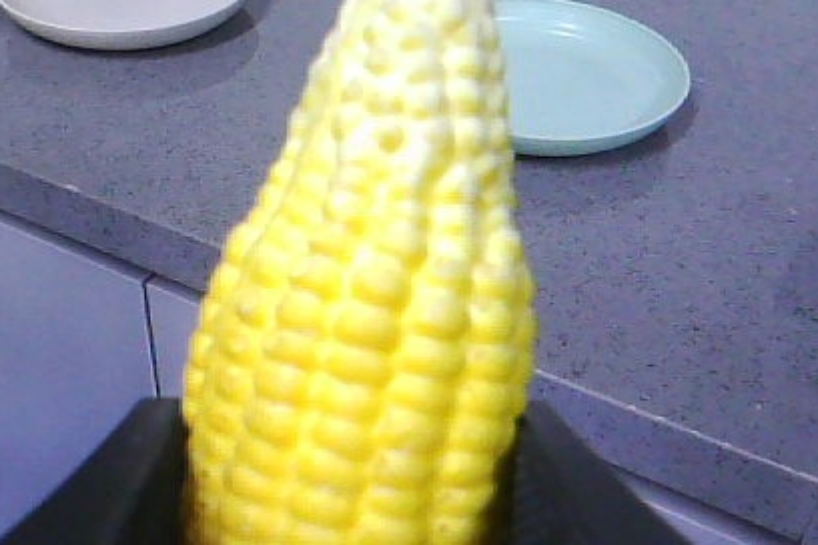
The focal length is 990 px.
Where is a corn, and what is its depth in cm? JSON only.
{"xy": [361, 365], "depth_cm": 10.0}
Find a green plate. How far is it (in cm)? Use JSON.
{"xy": [598, 81], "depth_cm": 70.7}
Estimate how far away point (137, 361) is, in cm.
69.6
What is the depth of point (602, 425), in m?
0.488
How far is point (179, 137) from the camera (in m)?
0.662
